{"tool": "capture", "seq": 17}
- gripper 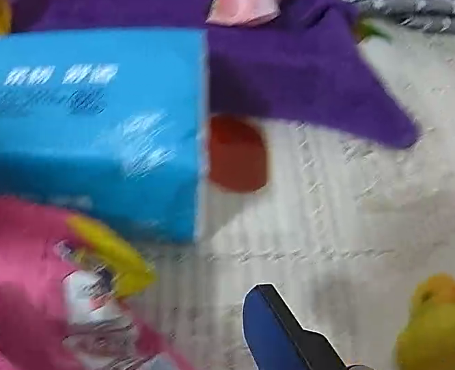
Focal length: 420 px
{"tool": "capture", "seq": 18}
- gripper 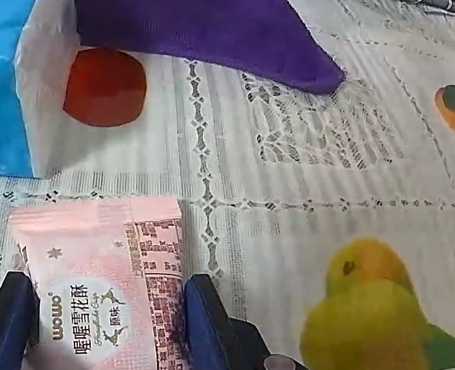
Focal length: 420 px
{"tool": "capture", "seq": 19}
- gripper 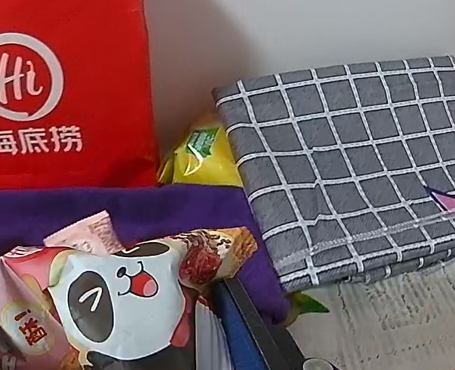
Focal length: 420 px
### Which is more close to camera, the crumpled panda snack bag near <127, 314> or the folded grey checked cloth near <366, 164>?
crumpled panda snack bag

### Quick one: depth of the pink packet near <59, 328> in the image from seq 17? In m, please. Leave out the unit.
0.111

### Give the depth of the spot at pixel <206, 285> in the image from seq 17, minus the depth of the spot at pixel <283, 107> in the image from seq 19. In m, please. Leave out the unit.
-0.254

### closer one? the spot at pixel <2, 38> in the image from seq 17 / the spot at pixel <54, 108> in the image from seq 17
spot at pixel <54, 108> in the image from seq 17

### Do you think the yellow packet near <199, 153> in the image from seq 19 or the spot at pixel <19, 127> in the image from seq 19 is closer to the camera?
spot at pixel <19, 127> in the image from seq 19

